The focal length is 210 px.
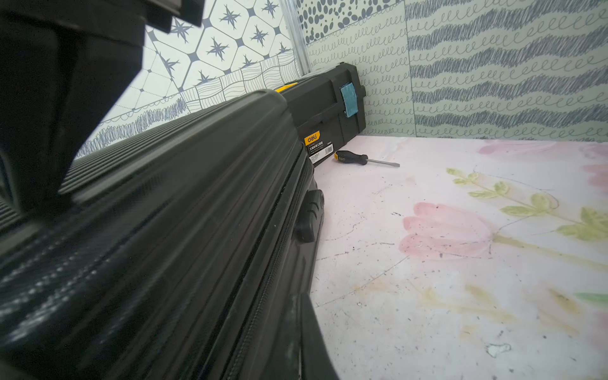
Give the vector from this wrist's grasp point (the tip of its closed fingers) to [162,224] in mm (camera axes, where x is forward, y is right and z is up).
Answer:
(6, -66, 33)

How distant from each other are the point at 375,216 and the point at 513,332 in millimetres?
184

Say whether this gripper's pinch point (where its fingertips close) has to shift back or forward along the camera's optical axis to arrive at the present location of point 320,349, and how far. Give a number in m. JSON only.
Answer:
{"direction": "back", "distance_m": 0.031}

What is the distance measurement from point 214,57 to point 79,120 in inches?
22.43

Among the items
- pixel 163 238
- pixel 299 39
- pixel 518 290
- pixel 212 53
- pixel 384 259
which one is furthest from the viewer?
pixel 299 39

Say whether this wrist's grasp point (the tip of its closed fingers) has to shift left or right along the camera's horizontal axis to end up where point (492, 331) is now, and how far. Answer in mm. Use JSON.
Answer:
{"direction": "right", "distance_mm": 163}

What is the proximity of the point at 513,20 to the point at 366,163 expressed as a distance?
1.033 ft

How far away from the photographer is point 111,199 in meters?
0.092

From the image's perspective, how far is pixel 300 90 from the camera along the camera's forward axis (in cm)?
47.0

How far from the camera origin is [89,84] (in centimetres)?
6.9

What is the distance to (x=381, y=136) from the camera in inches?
22.41

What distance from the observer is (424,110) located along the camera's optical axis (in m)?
0.505

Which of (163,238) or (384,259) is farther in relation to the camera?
(384,259)

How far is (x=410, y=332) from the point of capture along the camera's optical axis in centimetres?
20.0

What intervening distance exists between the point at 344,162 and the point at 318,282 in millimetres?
300

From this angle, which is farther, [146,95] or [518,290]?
[146,95]

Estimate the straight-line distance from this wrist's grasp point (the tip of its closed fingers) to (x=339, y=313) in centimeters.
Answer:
16.8

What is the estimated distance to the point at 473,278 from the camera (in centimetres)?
21.9

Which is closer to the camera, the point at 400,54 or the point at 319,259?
the point at 319,259

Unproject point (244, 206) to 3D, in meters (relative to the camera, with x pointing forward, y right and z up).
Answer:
(0.153, -0.040, -0.014)

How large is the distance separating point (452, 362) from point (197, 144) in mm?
251

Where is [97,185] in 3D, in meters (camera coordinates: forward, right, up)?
(0.093, -0.089, 0.000)

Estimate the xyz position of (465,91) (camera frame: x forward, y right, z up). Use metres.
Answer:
(0.434, 0.337, 0.181)

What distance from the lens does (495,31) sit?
36.6 centimetres

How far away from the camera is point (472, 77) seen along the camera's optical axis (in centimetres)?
41.5

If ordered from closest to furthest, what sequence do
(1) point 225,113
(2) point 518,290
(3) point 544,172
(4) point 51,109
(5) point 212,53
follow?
(4) point 51,109, (1) point 225,113, (2) point 518,290, (3) point 544,172, (5) point 212,53

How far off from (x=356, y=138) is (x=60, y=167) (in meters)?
0.598
